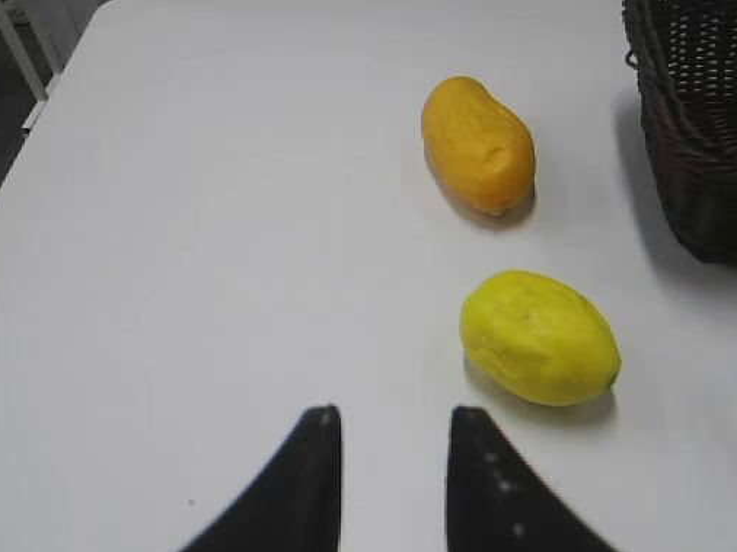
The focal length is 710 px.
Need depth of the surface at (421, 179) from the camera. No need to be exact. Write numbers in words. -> forty-seven centimetres
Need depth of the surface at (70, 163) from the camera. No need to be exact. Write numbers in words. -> fifty-one centimetres
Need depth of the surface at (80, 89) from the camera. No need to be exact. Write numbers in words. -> fifty-seven centimetres
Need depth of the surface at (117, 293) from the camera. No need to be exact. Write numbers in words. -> forty-three centimetres
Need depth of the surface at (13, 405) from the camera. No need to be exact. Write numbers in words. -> thirty-nine centimetres
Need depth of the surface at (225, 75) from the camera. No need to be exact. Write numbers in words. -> fifty-six centimetres
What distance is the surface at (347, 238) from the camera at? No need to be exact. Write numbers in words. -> forty-four centimetres
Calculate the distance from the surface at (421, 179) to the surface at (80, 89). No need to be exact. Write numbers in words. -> twenty-nine centimetres
